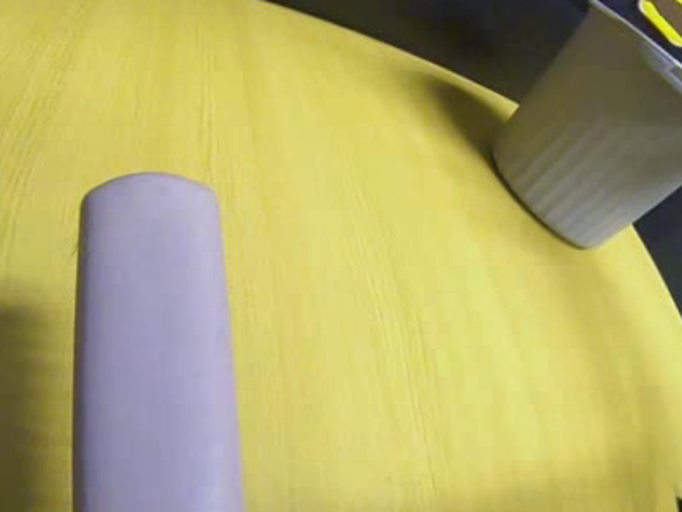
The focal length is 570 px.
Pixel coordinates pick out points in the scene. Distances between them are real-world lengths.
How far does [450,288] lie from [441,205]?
108mm

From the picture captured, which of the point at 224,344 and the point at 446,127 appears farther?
the point at 446,127

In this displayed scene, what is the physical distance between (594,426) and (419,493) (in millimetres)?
219

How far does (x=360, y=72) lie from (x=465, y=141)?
14.8 centimetres

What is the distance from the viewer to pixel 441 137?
1.954 feet

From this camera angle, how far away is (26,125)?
1.044 ft

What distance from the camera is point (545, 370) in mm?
421

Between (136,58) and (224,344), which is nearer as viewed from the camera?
(224,344)

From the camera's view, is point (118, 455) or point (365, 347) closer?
point (118, 455)

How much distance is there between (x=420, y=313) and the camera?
1.248ft

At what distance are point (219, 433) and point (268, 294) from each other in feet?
0.697

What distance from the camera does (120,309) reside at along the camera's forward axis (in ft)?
0.384

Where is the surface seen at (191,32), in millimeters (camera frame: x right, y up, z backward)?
(-132, 262, -512)

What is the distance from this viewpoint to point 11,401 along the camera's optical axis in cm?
20.1

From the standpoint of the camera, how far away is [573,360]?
1.489 feet

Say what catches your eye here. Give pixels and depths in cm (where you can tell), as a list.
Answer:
- white ribbed garbage bin [611, 131]
- broom handle [155, 429]: 10.5 cm

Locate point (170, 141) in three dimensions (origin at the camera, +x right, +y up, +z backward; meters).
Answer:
(-0.116, 0.094, -0.374)

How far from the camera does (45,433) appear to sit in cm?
20.1
